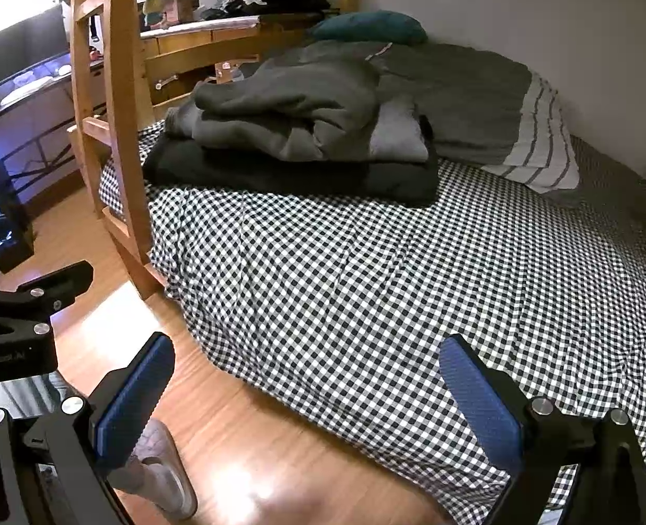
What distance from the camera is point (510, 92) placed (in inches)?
32.67

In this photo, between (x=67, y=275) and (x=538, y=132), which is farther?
(x=538, y=132)

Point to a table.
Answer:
(50, 88)

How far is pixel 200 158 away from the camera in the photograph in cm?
52.2

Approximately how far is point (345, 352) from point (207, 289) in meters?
0.241

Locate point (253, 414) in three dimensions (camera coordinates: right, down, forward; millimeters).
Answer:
(-170, 386, 739)

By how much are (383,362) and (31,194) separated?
2.277 meters

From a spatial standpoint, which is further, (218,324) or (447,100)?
(447,100)

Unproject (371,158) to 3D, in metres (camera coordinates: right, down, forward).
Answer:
(0.084, -0.174, 0.522)

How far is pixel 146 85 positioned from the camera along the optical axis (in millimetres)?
655

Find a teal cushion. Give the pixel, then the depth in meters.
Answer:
(371, 26), 0.906 meters

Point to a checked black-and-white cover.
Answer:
[387,277]

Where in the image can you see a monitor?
[21, 47]

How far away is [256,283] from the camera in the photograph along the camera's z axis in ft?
1.503

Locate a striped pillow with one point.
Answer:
(544, 141)

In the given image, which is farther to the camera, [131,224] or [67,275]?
[131,224]

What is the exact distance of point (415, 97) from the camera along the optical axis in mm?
741

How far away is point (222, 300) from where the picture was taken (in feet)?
1.561

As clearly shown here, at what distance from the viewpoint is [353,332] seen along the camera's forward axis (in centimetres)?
40.7

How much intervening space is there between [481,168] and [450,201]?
0.188 m

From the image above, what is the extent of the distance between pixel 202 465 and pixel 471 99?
3.898ft

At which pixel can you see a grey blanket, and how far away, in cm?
(455,89), 80.7 cm

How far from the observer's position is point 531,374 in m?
0.323
